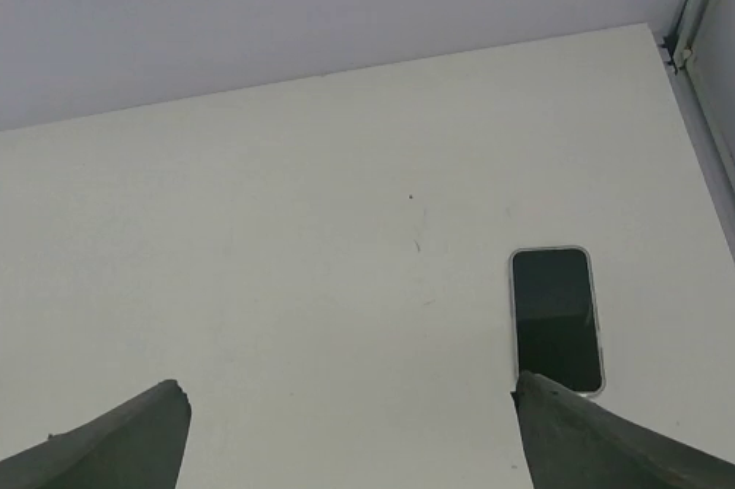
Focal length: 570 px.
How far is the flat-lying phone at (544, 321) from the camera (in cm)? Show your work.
Real span ≈ 6.9 cm
Edge pixels: (516, 324), (594, 318)
Apparent span = √((594 − 516)² + (324 − 318)²) = 78 px
Depth = focal length × real span / apparent span = 570 × 6.9 / 78 = 50.4 cm
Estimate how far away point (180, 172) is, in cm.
69.8
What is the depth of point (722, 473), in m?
0.08
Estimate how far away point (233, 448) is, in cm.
53.0
